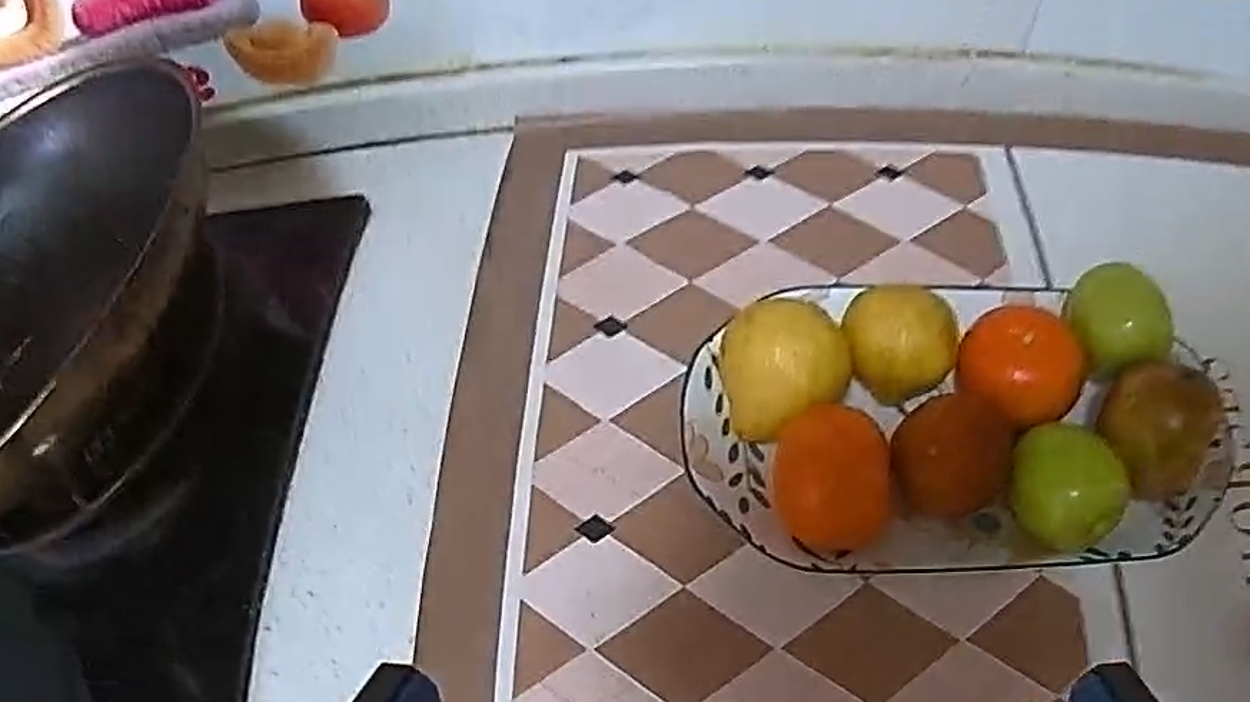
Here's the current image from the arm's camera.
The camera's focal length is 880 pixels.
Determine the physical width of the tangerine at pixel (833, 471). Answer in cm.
Edge to edge, the tangerine at pixel (833, 471) spans 4.9 cm.
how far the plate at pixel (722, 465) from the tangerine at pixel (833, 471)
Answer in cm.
The straight-line distance between the plate at pixel (722, 465) and the tangerine at pixel (833, 471) is 6.9 cm.
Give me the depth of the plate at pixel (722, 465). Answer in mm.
From the lens, the plate at pixel (722, 465) is about 409 mm away.
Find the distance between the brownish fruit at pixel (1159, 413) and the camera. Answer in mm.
The brownish fruit at pixel (1159, 413) has a depth from the camera of 368 mm.
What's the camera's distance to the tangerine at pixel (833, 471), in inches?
The tangerine at pixel (833, 471) has a depth from the camera of 14.1 in.
